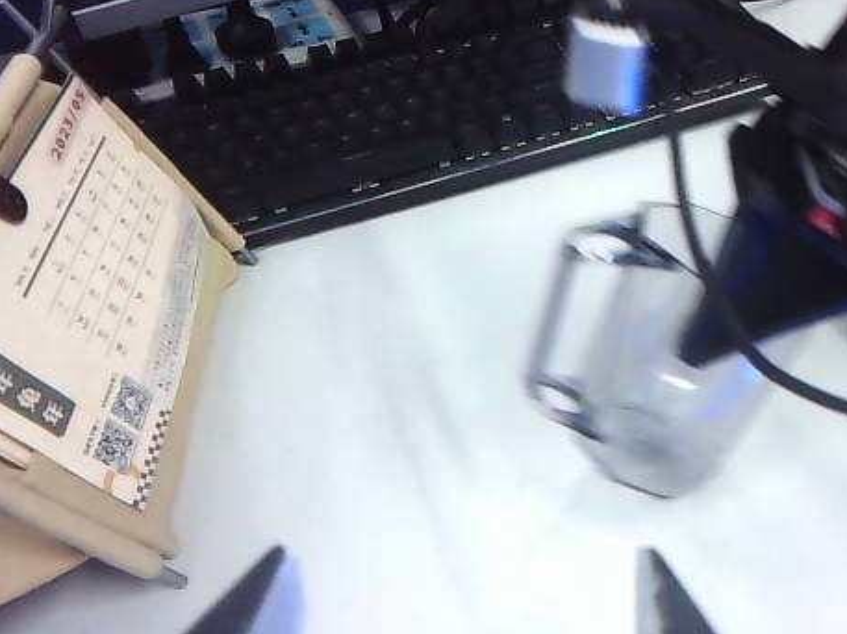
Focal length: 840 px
**Distance from the jaw tips to the beige desk calendar along the approach axis?**
22.1 cm

**So is the beige desk calendar left of the fingers, or right of them?**
Left

